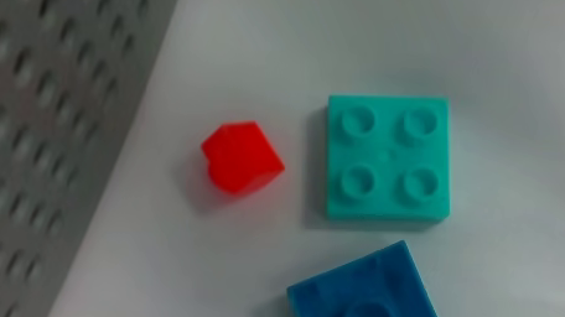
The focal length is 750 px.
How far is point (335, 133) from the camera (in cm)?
19.4
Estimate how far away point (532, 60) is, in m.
0.21
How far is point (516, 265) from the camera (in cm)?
19.7
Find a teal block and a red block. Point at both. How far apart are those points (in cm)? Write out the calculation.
Teal block: at (385, 140), depth ≈ 19.3 cm
Red block: at (243, 159), depth ≈ 18.9 cm
Difference across the image ≈ 3.7 cm
Depth difference = 19.3 − 18.9 = 0.4 cm
Distance = √(difference across the image² + depth difference²) = √(3.7² + 0.4²) = 3.7 cm
